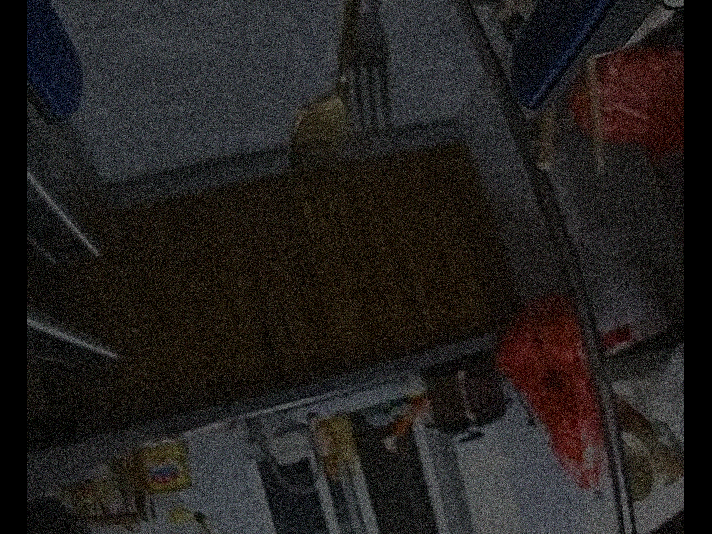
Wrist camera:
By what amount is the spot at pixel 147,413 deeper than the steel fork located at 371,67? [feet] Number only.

3.6

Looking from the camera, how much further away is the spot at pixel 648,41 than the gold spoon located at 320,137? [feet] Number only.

1.3

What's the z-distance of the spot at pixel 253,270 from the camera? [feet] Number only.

5.1

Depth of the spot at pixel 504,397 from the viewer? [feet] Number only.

5.8

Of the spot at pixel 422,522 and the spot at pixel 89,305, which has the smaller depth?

spot at pixel 89,305

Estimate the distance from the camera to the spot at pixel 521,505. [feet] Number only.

6.4

